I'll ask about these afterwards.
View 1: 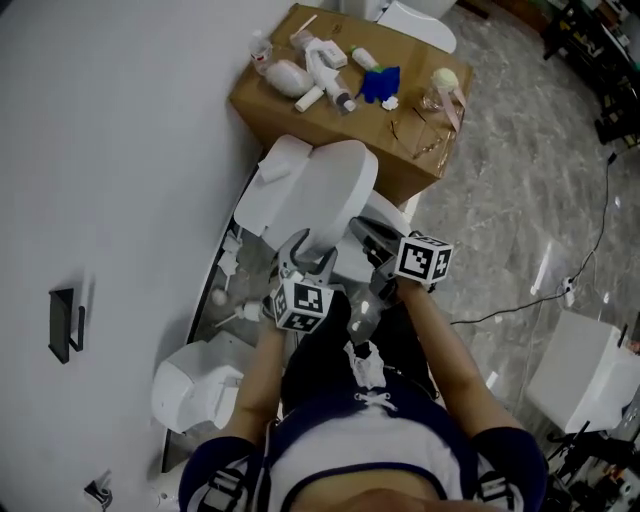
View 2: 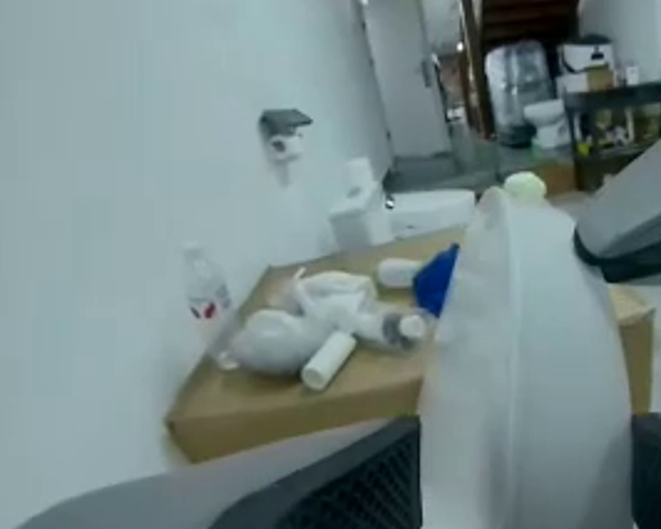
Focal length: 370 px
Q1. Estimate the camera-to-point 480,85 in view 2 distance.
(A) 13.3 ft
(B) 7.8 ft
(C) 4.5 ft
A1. A

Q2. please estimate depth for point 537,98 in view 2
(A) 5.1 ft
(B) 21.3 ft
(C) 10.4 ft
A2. C

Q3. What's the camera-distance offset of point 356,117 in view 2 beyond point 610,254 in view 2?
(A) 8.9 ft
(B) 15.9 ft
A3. A

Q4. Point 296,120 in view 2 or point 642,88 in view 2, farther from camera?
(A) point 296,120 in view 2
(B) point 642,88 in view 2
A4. B

